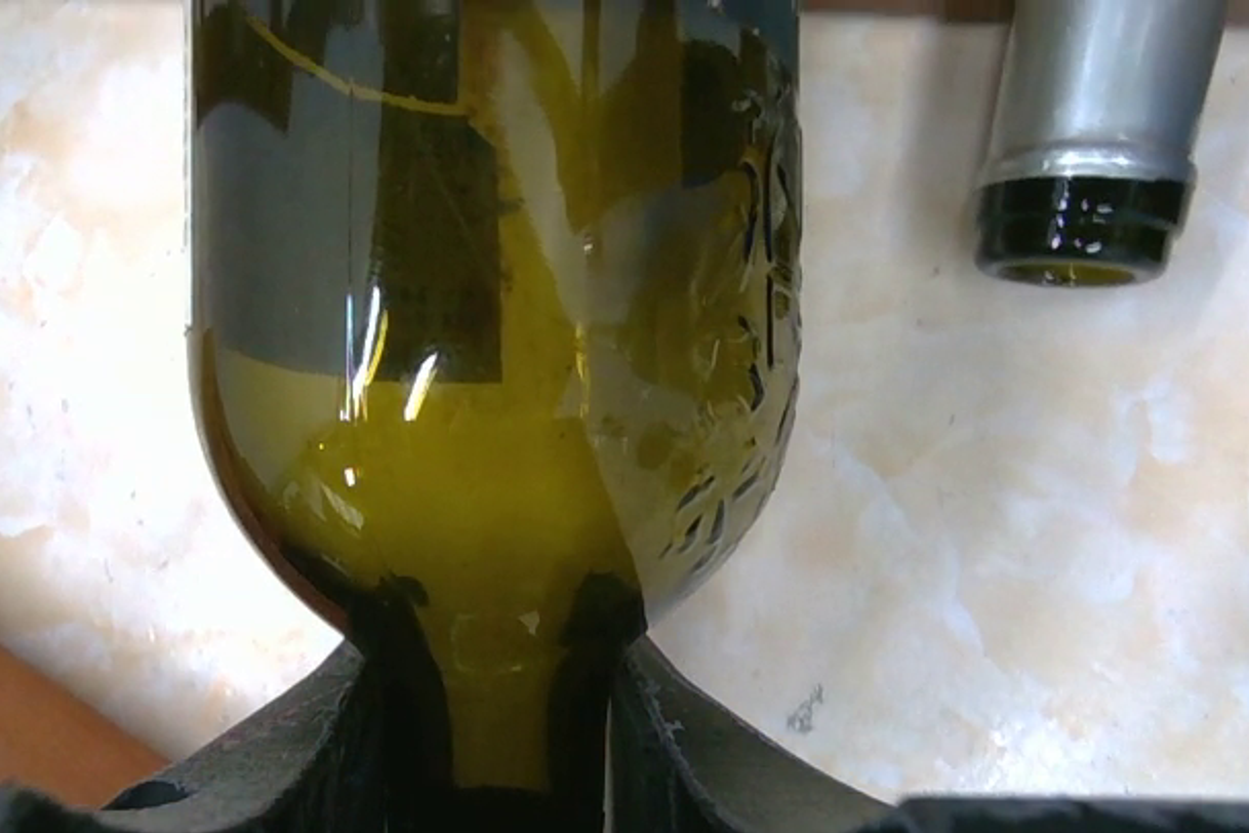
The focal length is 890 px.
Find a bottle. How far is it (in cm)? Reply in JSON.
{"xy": [495, 173], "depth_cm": 9.0}
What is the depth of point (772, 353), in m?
0.110
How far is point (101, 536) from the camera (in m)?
0.208
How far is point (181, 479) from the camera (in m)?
0.203
